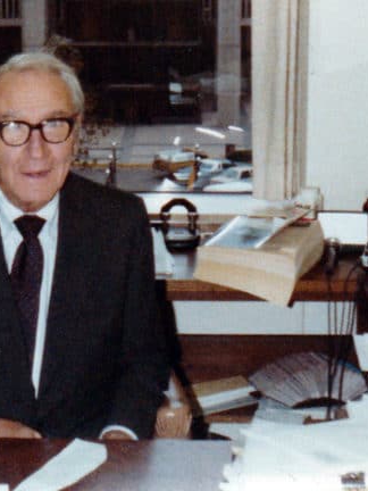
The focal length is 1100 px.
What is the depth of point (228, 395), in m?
3.121
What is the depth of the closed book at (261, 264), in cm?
287.9
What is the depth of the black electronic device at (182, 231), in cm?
332.6
